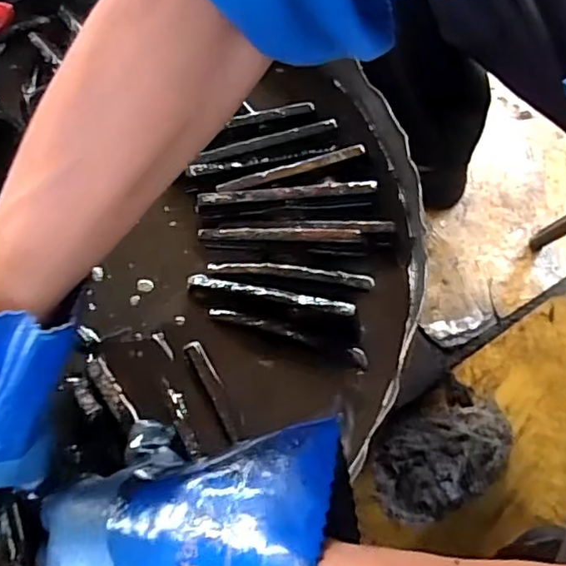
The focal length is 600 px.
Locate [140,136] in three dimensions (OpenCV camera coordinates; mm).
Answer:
(-70, -73, 282)

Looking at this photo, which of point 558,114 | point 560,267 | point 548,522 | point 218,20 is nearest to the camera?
point 218,20

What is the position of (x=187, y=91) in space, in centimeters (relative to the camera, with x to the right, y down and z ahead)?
(-4.6, -9.3, 27.5)

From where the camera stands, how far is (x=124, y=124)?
0.274 meters

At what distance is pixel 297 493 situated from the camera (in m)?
0.314

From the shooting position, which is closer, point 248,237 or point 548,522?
point 248,237

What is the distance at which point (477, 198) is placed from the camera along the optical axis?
0.948 m

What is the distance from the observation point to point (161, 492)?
34.6cm

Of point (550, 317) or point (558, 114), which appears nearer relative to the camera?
point (558, 114)

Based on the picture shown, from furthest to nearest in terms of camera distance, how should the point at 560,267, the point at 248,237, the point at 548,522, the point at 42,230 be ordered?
the point at 560,267 > the point at 548,522 > the point at 248,237 > the point at 42,230

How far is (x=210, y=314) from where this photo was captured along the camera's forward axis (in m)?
0.490

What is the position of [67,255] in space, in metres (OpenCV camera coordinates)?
(-0.111, -0.016, 0.304)

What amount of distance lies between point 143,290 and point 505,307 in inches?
23.13

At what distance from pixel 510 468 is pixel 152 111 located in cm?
71.5

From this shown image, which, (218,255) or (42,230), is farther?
(218,255)

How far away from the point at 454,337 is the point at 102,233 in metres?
0.655

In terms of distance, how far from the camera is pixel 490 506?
2.644 ft

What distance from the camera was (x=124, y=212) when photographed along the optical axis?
0.312 m

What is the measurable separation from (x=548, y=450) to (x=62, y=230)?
727 millimetres

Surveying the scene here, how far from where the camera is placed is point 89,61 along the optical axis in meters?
0.260

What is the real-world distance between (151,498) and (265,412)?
0.615 ft

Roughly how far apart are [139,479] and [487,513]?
0.577 m

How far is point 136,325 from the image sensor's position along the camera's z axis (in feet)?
1.588
